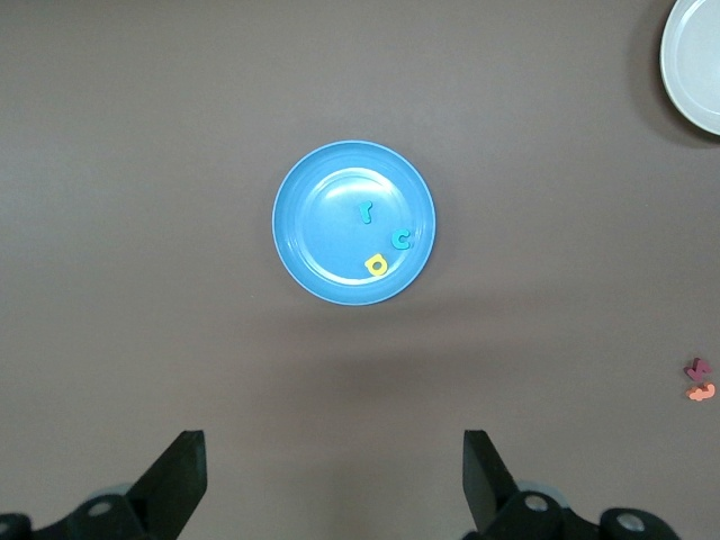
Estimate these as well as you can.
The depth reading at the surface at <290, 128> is 536 millimeters.
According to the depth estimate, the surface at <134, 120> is 548 millimeters from the camera.
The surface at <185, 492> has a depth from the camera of 133 millimeters.
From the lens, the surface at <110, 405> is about 613 millimeters away.
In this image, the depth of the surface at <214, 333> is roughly 585 millimeters.
